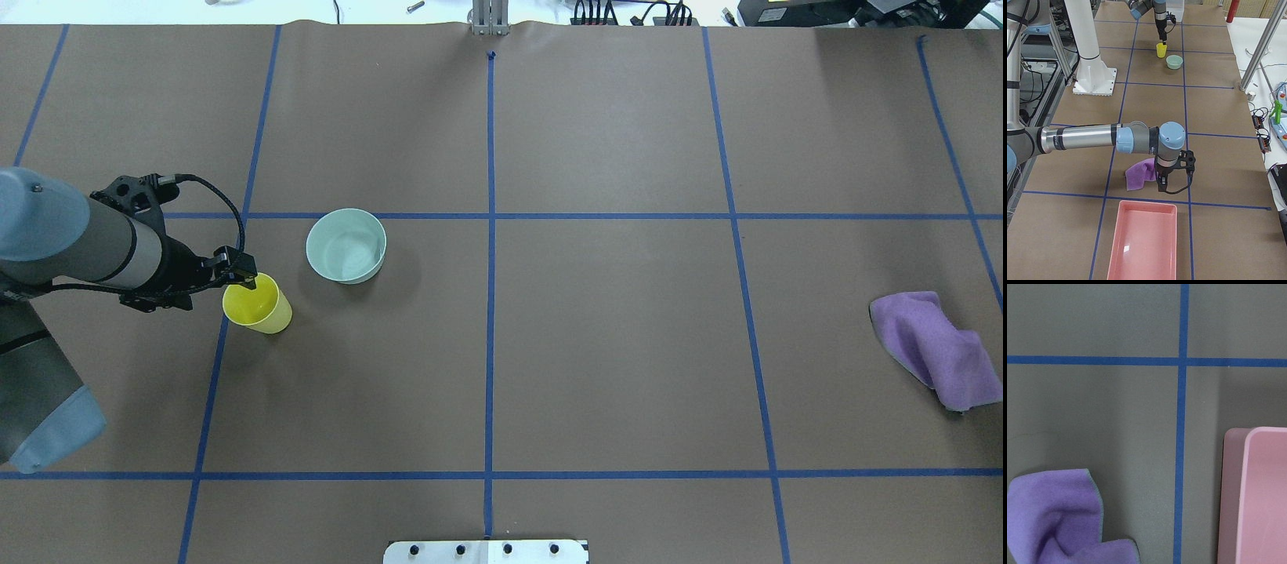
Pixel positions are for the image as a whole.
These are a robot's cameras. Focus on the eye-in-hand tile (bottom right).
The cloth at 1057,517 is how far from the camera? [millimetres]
I'd estimate 321 mm.
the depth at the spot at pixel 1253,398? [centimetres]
The camera is 33.1 cm from the spot at pixel 1253,398.
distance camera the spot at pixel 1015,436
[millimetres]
The depth is 341 mm.
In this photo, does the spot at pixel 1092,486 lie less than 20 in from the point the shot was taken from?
Yes
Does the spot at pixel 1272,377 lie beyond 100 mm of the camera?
Yes
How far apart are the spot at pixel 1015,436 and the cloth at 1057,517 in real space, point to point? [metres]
About 0.116 m apart.
